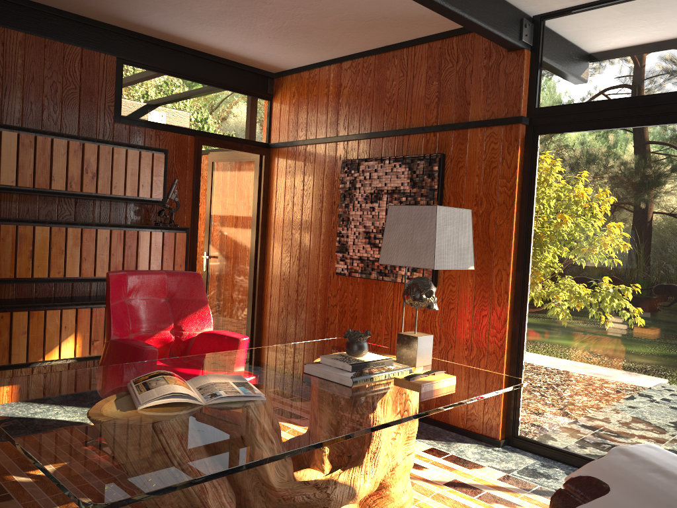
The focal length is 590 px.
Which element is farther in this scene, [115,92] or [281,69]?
[281,69]

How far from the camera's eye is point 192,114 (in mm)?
4597

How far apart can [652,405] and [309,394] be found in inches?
76.6

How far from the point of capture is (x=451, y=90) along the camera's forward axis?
381 centimetres

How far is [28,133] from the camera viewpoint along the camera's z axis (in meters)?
3.49

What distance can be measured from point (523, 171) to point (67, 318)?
296 cm

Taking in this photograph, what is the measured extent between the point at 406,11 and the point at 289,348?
212 cm

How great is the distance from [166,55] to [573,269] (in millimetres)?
3233

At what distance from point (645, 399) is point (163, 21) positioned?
372 cm

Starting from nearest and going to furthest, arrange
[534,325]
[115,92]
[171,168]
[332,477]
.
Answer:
[332,477] → [534,325] → [115,92] → [171,168]

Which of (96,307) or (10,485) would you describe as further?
(96,307)

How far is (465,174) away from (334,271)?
1.34m

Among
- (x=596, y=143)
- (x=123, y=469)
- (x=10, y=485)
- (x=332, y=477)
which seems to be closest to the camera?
(x=123, y=469)

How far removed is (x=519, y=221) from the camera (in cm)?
352

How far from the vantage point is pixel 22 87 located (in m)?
3.72

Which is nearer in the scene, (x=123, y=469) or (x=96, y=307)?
(x=123, y=469)

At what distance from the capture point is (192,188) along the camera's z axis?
461 cm

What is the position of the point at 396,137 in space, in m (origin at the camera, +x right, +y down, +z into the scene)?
(0.41, -0.82, 4.13)

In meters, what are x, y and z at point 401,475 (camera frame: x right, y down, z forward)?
(0.28, 0.99, 2.61)

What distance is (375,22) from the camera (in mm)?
3732

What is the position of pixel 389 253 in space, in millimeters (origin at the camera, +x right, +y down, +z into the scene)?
(233, -2, 2668)

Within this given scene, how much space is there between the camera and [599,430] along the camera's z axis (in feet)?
10.5

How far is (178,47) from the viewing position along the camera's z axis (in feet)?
14.5
